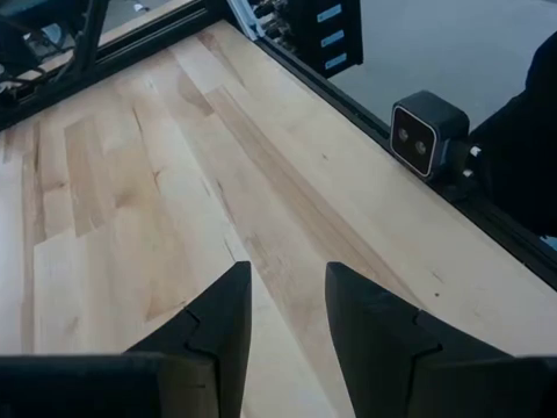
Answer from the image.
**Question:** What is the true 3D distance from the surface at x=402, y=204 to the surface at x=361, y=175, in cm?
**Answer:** approx. 4.3cm

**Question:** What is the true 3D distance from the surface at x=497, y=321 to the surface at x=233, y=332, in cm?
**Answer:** approx. 19.9cm

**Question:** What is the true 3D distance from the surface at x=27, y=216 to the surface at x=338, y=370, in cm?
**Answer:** approx. 34.7cm

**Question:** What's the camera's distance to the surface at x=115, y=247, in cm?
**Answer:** approx. 31.8cm

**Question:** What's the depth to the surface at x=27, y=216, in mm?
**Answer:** approx. 375mm

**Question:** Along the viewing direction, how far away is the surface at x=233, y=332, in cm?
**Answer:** approx. 7.0cm

